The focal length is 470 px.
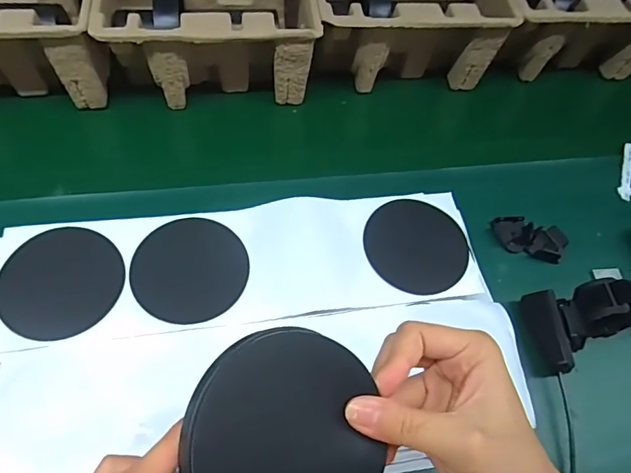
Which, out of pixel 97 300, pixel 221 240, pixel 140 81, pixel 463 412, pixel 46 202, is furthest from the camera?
pixel 140 81

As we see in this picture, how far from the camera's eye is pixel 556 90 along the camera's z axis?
2.207 ft

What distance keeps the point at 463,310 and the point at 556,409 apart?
12.3 cm

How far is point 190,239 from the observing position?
15.96 inches

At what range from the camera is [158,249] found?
397mm

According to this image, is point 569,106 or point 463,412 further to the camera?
point 569,106

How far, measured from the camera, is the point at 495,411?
231 mm

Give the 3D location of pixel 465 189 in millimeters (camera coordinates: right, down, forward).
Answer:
(165, -51, 516)

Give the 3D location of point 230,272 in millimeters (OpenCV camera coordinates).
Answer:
(-71, 30, 393)

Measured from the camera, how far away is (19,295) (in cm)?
36.7

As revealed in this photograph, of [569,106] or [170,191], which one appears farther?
[569,106]

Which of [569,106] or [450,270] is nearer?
[450,270]

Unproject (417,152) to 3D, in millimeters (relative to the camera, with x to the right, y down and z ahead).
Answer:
(143, -118, 658)

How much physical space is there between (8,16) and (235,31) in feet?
0.684

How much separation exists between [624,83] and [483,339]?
0.615 meters

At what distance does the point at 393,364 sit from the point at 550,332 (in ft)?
0.812

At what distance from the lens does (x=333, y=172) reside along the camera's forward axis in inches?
25.70

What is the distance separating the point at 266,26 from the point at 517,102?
14.68 inches

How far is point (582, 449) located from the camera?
38.3cm

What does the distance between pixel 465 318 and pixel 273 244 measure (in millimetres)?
175

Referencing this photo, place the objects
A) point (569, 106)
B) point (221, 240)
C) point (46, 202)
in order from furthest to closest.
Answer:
point (569, 106)
point (46, 202)
point (221, 240)

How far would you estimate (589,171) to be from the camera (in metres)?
0.561

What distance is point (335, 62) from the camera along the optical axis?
1.881ft
